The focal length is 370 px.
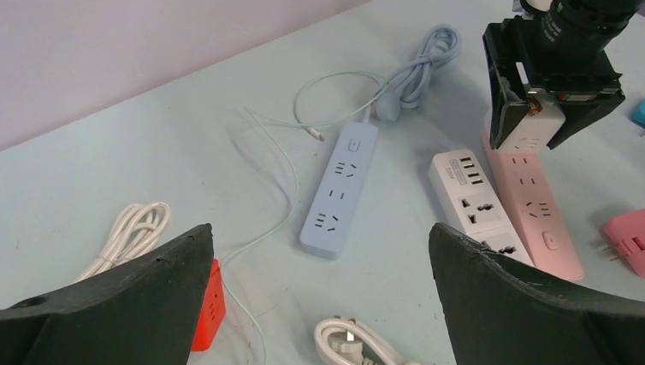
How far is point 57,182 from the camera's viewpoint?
47.2 cm

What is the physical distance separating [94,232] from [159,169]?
10.5 cm

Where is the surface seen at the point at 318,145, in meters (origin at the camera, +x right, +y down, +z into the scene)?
(-0.005, -0.048, 0.479)

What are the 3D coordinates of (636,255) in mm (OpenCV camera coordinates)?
(309, 72, 357)

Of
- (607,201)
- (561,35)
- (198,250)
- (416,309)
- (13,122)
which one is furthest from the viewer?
(13,122)

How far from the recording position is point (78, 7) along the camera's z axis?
1.446 ft

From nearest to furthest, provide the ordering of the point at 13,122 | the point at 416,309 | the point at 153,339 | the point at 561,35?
the point at 153,339
the point at 561,35
the point at 416,309
the point at 13,122

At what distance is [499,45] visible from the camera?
0.356 meters

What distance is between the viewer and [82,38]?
46.7 cm

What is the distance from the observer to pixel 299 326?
0.355 m

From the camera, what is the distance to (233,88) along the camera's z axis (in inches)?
21.62

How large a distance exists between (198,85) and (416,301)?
433mm

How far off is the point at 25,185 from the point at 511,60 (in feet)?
1.932

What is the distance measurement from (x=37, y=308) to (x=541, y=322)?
9.7 centimetres

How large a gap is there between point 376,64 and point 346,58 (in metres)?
0.048

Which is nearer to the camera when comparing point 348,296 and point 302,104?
point 348,296

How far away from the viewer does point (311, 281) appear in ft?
1.242

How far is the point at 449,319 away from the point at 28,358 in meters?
0.114

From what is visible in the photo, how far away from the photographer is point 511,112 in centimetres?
34.1

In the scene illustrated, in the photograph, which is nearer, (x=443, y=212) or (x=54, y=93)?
(x=443, y=212)

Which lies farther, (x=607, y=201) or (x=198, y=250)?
(x=607, y=201)

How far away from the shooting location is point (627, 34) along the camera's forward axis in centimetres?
56.4

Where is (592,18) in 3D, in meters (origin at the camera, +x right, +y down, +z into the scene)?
(0.203, -0.124, 0.274)
